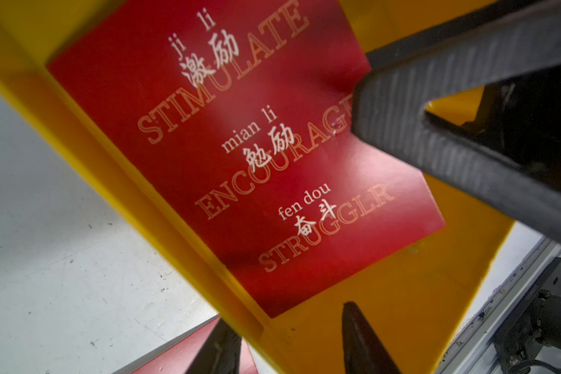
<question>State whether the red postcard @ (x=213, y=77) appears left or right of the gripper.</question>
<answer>left</answer>
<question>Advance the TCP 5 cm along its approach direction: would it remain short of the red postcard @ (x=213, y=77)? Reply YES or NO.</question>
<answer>NO</answer>
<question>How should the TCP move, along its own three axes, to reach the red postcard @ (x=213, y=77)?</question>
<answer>left 2.7 cm / up 7.5 cm / forward 3.6 cm</answer>
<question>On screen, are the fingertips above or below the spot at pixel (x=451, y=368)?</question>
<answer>above</answer>
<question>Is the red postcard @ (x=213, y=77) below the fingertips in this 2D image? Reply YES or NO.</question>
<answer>NO</answer>
